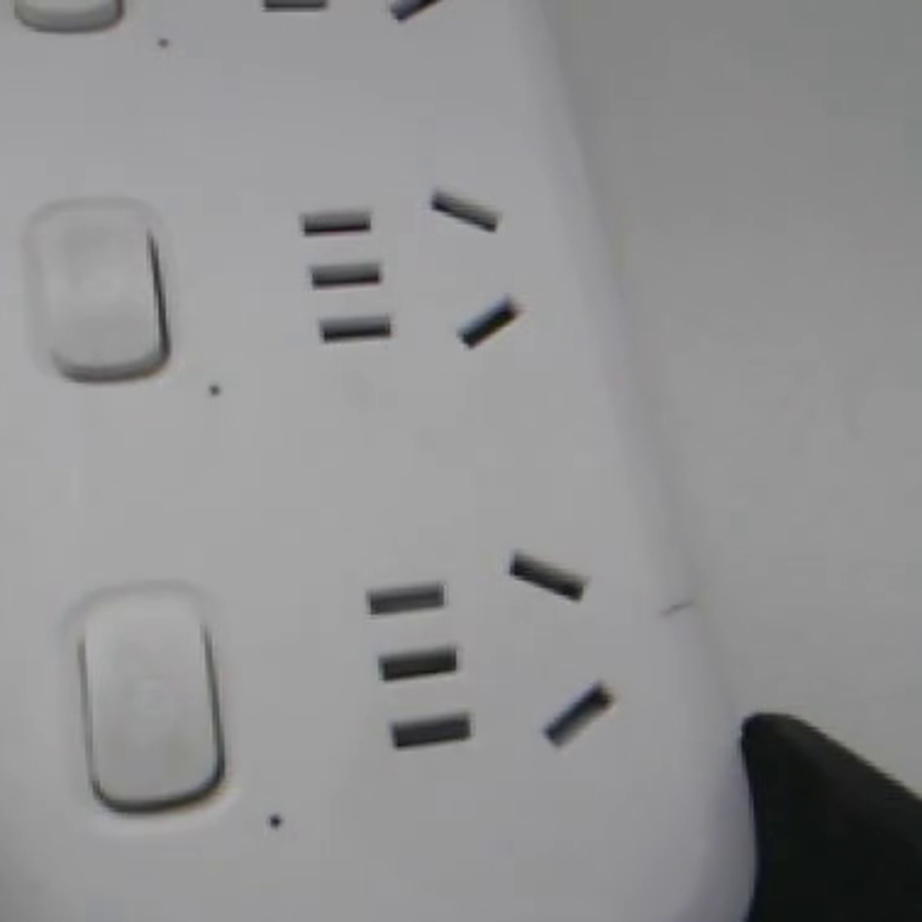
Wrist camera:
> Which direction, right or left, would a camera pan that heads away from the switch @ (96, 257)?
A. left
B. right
B
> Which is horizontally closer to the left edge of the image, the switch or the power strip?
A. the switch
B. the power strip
A
